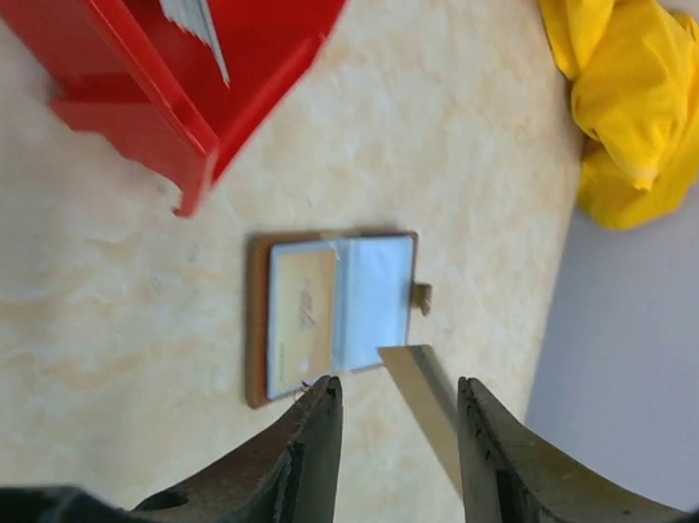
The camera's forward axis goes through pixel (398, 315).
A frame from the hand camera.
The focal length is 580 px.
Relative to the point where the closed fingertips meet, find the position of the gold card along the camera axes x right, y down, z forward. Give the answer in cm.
(-5.8, -4.7, 20.5)
